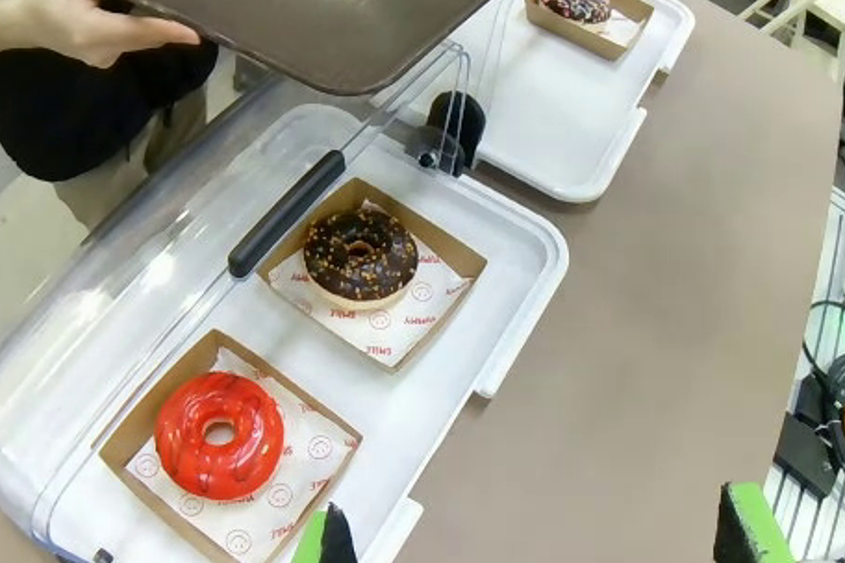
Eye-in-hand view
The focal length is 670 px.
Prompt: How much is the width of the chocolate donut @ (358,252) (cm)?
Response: 9.1 centimeters

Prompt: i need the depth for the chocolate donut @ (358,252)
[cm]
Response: 52.8 centimeters

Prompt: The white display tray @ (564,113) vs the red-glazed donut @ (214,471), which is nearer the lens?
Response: the red-glazed donut

